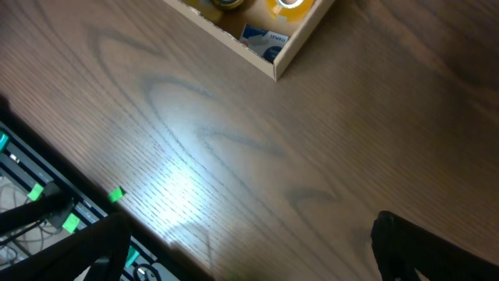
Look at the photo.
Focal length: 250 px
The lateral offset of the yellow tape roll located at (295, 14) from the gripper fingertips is 51 mm right.
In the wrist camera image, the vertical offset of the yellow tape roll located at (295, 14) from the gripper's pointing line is 81 mm up.
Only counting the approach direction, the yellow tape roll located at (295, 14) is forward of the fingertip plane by 238 mm.
